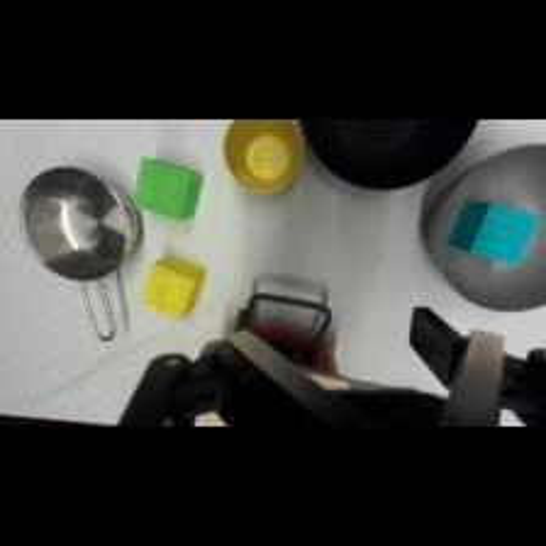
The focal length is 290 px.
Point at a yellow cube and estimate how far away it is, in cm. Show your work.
Location: (174, 286)
Opposite edges: (150, 277), (195, 295)
Size in the image = sqrt((195 - 150)**2 + (295 - 277)**2) = 48 px
Actual size ~ 5.9 cm
Distance = focal length * actual size / size in the image = 290 * 5.9 / 48 = 35.6 cm
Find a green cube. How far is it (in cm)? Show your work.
Location: (169, 188)
Opposite edges: (161, 213), (173, 163)
Size in the image = sqrt((173 - 161)**2 + (213 - 163)**2) = 51 px
Actual size ~ 5.8 cm
Distance = focal length * actual size / size in the image = 290 * 5.8 / 51 = 33.0 cm
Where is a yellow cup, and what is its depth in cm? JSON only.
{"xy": [264, 154], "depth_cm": 36.5}
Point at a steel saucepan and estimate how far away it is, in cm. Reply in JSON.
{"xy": [76, 227], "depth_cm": 40.1}
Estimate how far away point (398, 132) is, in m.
0.356
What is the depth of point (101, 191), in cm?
39.0
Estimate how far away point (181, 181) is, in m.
0.334
